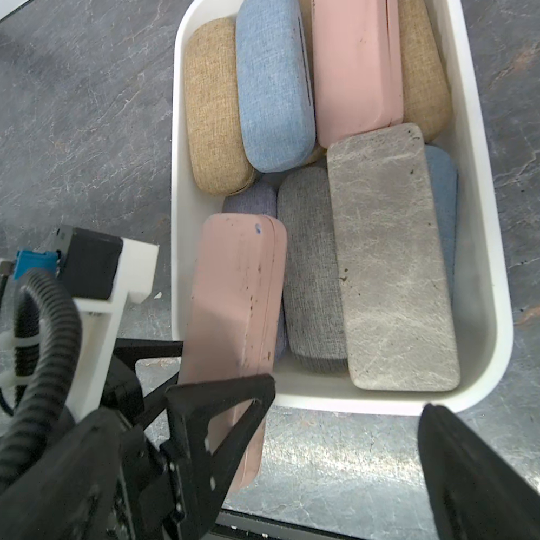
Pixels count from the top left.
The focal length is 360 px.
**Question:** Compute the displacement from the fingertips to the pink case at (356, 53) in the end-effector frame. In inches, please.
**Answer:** 2.5 inches to the right / 2.7 inches up / 9.2 inches forward

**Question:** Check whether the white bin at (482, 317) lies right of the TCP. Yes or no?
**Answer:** Yes

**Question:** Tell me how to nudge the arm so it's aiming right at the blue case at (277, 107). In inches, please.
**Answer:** 0.2 inches to the right / 1.3 inches up

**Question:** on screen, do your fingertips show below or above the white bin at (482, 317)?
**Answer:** Below

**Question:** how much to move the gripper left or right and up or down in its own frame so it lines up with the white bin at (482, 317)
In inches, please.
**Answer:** 5.0 inches to the right / 2.3 inches down

